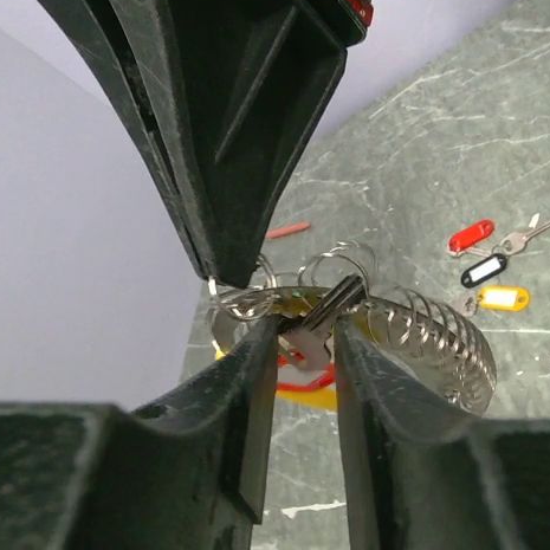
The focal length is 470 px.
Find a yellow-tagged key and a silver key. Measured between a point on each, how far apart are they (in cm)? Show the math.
Yellow-tagged key: at (509, 298), depth ≈ 41.2 cm
Silver key: at (512, 245), depth ≈ 43.7 cm
Gap in the image plane ≈ 5.1 cm
Depth gap = 43.7 - 41.2 = 2.5 cm
Straight-line distance = sqrt(gap in the image plane^2 + depth gap^2) = sqrt(5.1^2 + 2.5^2) = 5.7 cm
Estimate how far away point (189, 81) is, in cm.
11.9
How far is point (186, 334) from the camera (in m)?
0.828
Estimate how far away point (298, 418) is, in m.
0.530
